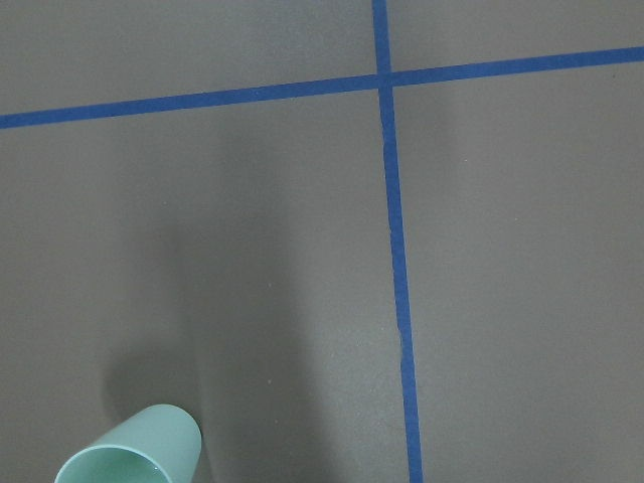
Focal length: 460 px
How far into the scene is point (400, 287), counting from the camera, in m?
0.342m.
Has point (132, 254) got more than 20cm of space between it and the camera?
Yes.
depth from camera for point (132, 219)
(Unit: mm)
348mm.
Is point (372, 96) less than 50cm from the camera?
Yes.
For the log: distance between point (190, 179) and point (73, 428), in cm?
21.4cm.
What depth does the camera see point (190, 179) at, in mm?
344mm.
